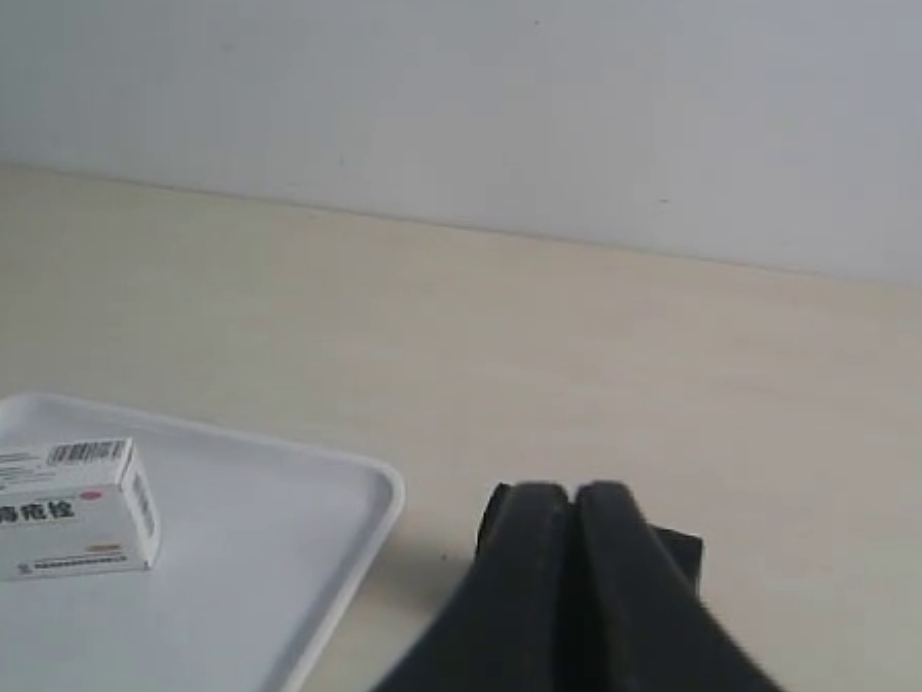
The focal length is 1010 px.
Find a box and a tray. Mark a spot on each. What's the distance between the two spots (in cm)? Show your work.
Box: pixel (66, 509), depth ≈ 46.2 cm
Tray: pixel (136, 686), depth ≈ 43.7 cm
Offset across the image ≈ 8.1 cm
Depth offset = 46.2 − 43.7 = 2.5 cm
Total distance = √(offset across the image² + depth offset²) = √(8.1² + 2.5²) = 8.5 cm
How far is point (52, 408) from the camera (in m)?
0.589
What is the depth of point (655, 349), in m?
0.643
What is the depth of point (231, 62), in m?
0.742
